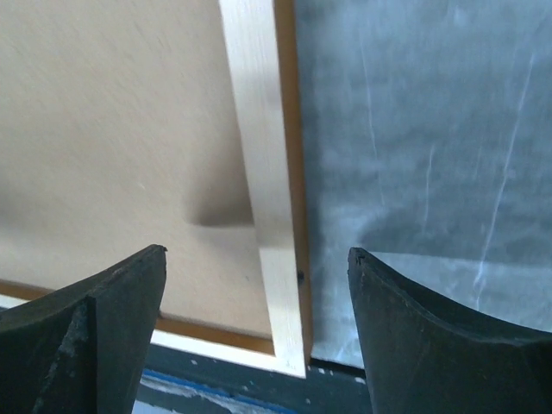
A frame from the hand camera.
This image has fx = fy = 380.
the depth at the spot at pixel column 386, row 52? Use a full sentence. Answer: Measured from the camera, the spot at pixel column 386, row 52 is 11.0 cm away.
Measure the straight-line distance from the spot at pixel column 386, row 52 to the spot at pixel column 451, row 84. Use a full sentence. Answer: Taking depth into account, the spot at pixel column 386, row 52 and the spot at pixel column 451, row 84 are 2.1 cm apart.
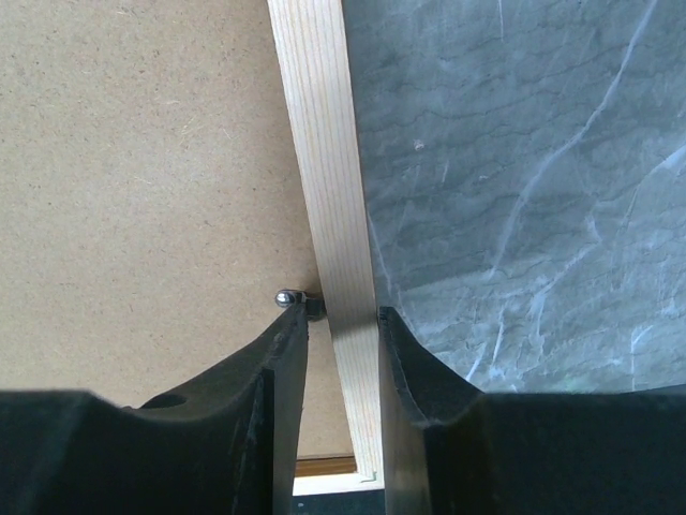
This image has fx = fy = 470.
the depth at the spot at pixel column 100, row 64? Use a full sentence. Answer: Measured from the camera, the spot at pixel column 100, row 64 is 11.0 cm away.
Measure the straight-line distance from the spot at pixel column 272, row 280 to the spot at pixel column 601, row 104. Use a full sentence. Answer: Taking depth into account, the spot at pixel column 272, row 280 and the spot at pixel column 601, row 104 are 10.7 cm apart.
